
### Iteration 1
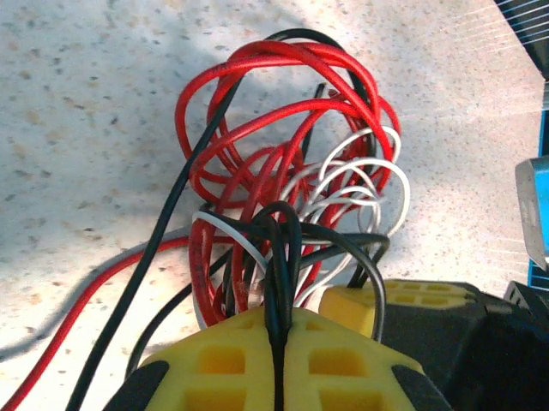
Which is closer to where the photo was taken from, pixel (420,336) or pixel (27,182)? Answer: pixel (27,182)
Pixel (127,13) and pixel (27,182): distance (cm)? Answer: 6.6 centimeters

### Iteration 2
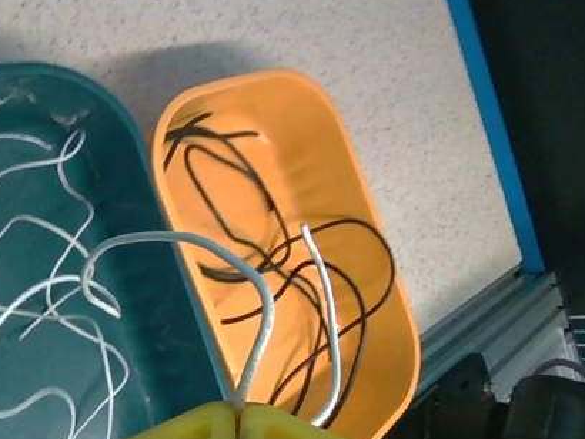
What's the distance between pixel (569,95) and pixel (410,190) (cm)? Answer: 25.6 centimeters
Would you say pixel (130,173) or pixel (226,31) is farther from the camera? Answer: pixel (226,31)
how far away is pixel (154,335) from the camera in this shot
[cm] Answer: 31.3 centimeters
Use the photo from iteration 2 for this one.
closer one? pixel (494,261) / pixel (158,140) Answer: pixel (158,140)
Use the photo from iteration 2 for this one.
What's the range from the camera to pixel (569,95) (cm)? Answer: 66.1 centimeters
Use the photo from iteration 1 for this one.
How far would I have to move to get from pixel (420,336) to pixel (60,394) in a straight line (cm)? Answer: 12.6 centimeters
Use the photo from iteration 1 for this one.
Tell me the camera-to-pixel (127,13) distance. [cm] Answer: 11.4 centimeters
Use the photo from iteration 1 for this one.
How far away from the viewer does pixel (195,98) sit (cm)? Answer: 13.3 centimeters
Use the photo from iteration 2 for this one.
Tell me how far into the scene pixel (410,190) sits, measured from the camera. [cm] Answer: 54.5 centimeters
